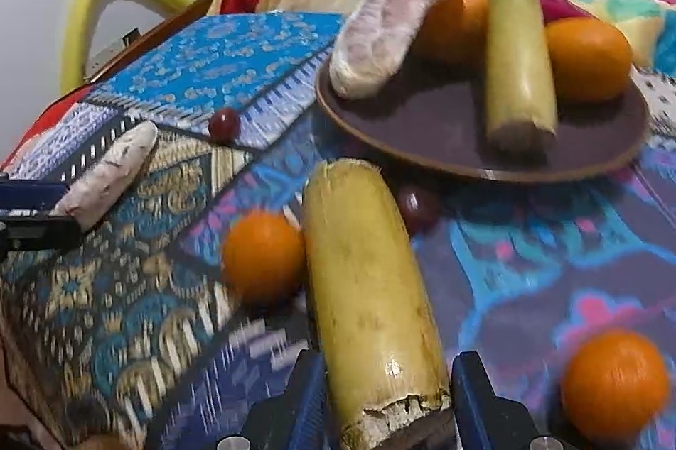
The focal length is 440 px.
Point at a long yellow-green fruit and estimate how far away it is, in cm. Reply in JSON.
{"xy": [379, 341], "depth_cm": 12.3}
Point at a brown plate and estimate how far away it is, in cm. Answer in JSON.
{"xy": [426, 120], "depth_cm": 23.2}
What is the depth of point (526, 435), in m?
0.08
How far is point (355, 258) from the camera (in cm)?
14.0
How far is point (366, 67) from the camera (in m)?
0.21
